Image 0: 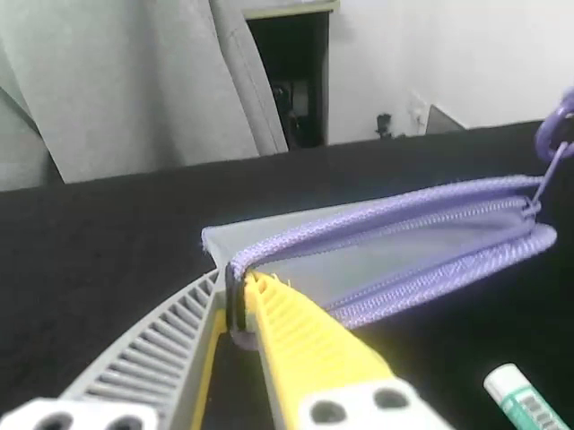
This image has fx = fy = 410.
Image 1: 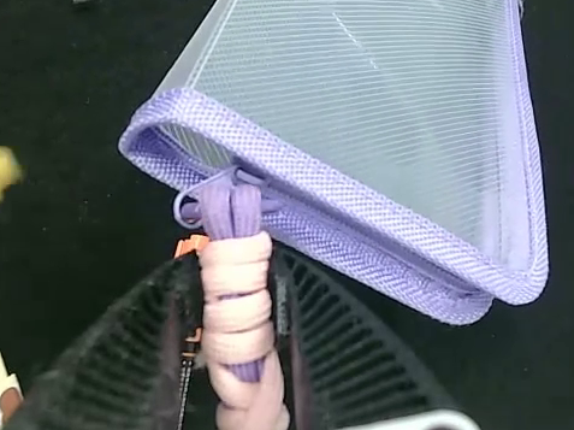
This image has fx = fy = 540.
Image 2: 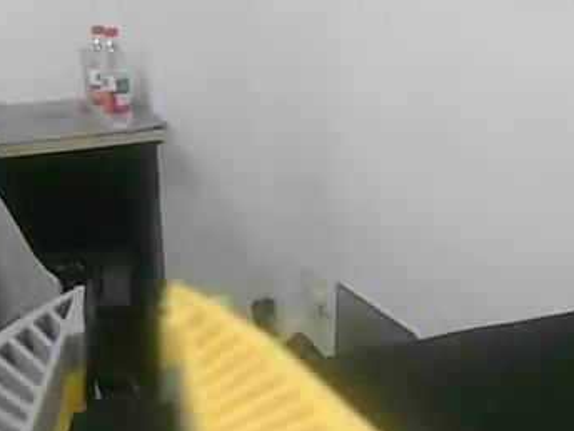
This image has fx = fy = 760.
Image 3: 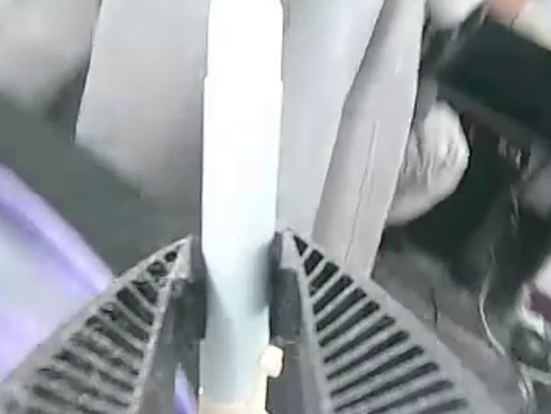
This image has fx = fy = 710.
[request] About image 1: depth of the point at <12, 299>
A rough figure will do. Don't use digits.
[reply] eight inches
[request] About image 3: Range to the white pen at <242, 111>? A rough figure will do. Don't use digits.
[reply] five inches
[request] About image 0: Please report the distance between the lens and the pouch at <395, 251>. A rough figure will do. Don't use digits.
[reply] six inches
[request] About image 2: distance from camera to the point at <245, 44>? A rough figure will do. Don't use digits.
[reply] sixty-one inches
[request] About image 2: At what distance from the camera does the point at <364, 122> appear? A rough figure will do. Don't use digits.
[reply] fifty inches
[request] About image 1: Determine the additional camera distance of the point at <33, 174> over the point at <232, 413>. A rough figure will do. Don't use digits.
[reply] four inches
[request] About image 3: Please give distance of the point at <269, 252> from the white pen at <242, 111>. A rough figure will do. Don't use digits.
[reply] one inch
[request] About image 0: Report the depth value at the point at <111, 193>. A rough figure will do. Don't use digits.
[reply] seventeen inches
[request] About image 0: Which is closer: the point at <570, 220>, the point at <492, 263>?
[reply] the point at <492, 263>
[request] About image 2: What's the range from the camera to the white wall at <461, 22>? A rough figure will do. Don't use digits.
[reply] forty-one inches
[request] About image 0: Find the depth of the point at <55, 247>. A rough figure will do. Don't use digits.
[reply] fourteen inches
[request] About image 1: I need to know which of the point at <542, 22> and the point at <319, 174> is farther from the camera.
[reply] the point at <542, 22>
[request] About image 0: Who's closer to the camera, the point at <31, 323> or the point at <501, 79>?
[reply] the point at <31, 323>
